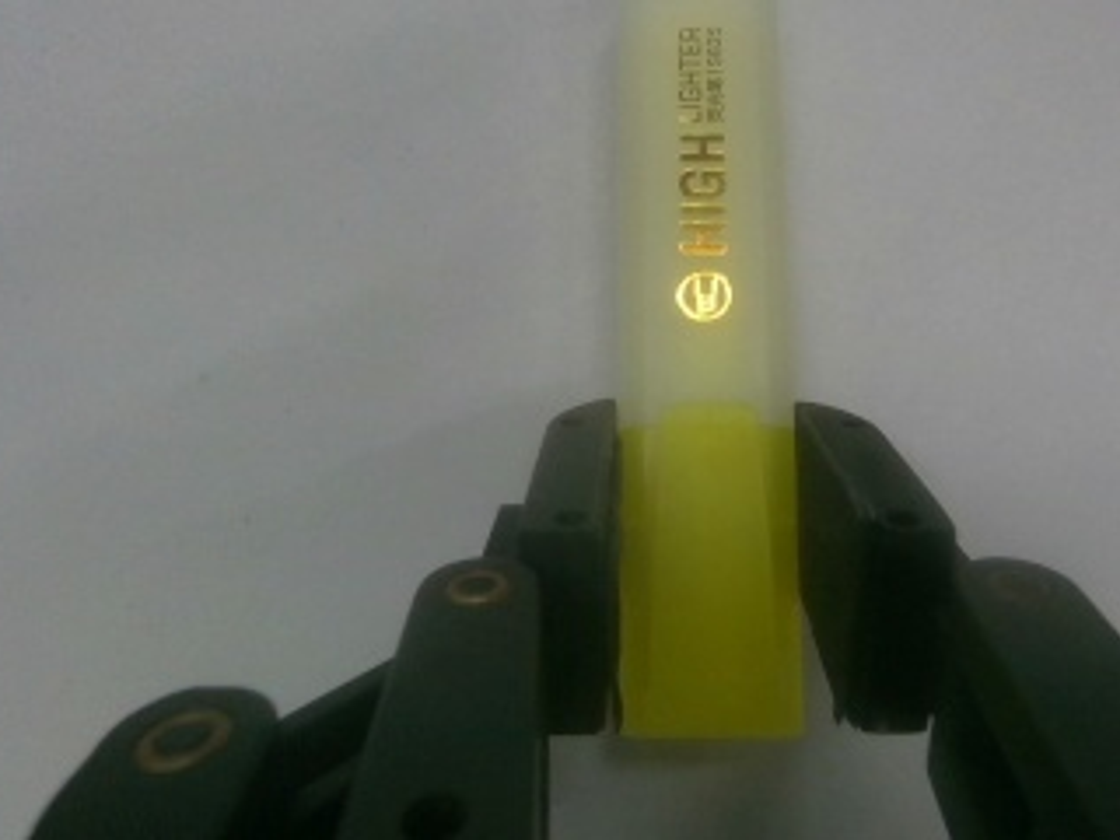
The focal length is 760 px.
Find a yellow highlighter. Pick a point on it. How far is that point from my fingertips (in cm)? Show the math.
Where the fingertips would meet: pixel (698, 470), depth ≈ 11.4 cm
Yellow highlighter: pixel (708, 435), depth ≈ 9.1 cm
Forward = object depth - fingertip depth = 9.1 - 11.4 = -2.3 cm
Right of the fingertips ≈ -0.1 cm
Down from the fingertips ≈ -0.6 cm
Straight-line distance = √(forward² + right² + down²) = √((-2.3)² + (-0.1)² + (-0.6)²) = 2.4 cm
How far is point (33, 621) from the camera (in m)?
0.107
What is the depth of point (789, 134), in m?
0.130
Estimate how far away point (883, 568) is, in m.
0.073
